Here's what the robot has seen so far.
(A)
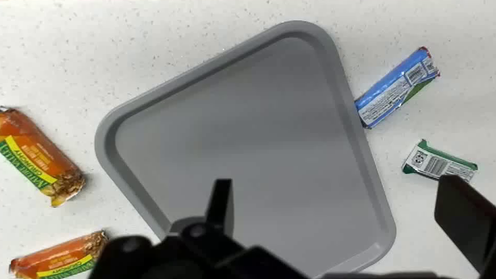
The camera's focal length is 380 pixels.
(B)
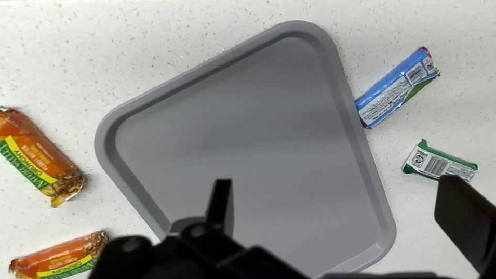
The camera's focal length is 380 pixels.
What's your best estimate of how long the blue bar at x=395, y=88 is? 11.6 cm
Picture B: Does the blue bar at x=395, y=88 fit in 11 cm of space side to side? Yes
